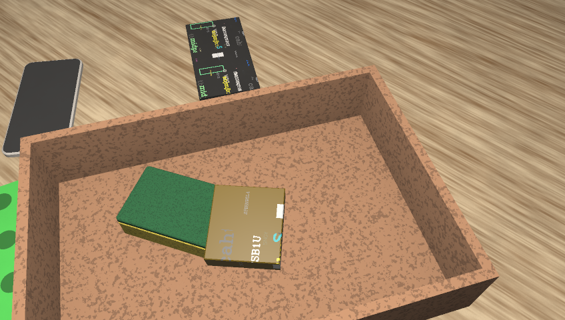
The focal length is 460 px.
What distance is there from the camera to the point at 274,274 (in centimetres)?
45.2

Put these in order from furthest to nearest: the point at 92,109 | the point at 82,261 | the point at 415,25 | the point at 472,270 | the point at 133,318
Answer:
the point at 415,25 → the point at 92,109 → the point at 82,261 → the point at 133,318 → the point at 472,270

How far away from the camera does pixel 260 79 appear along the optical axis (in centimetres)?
61.6

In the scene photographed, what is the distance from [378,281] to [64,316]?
0.976 feet

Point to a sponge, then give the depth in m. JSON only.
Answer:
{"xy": [169, 211], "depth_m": 0.457}

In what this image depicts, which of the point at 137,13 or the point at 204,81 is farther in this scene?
the point at 137,13

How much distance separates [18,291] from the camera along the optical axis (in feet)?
1.205

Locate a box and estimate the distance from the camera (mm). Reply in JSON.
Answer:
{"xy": [246, 227], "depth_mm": 419}

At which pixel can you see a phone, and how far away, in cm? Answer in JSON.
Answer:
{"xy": [43, 101], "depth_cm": 58.0}

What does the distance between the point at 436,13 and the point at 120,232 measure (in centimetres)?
54.6

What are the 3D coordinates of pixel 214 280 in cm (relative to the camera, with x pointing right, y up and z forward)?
(-6.6, -11.7, 44.8)

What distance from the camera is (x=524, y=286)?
0.451 m

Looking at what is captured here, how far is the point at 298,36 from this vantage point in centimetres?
66.8

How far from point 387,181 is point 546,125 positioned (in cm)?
22.6

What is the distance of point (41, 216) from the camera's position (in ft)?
1.439

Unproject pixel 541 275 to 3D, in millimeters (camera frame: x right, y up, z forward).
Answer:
(257, -115, 457)

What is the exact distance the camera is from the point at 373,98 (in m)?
0.522

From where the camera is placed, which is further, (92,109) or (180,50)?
(180,50)

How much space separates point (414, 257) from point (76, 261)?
33.8 cm

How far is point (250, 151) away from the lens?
0.540 m
